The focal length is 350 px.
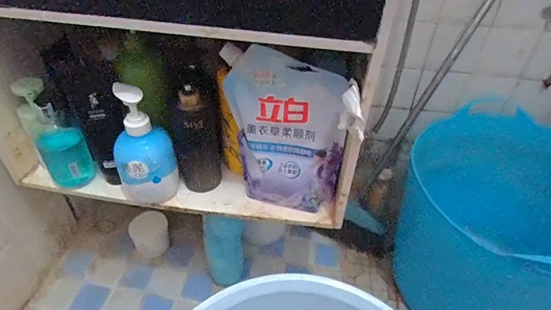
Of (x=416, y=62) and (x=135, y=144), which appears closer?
(x=135, y=144)

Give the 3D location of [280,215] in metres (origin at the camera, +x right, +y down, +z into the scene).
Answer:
(0.009, 0.100, 0.568)

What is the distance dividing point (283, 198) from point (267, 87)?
0.615 ft

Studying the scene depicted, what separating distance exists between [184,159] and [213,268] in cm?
36.2

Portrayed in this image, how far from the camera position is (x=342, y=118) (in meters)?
0.425

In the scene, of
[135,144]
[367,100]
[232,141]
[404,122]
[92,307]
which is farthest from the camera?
[404,122]

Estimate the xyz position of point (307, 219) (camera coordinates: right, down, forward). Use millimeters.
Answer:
(51, 104, 559)

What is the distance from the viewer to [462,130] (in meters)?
0.828

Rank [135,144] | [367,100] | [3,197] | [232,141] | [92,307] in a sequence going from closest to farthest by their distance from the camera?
[367,100]
[135,144]
[232,141]
[3,197]
[92,307]

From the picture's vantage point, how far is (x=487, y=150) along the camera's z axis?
2.634 feet

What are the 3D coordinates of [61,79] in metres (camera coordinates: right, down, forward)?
(-0.308, -0.108, 0.500)

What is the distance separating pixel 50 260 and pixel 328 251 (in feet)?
2.235

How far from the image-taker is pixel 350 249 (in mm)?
926

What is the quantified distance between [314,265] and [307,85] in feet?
1.952

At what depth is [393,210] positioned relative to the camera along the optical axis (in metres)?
0.919

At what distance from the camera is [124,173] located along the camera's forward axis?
0.530 m

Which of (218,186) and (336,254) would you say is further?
(336,254)

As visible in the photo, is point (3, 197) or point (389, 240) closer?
point (3, 197)

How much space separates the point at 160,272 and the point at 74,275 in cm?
18.9

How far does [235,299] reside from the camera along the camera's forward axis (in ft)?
1.620

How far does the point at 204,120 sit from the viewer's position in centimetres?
56.6

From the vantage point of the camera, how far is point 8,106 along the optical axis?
54.7 cm

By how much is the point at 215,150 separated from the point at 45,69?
27.0 cm
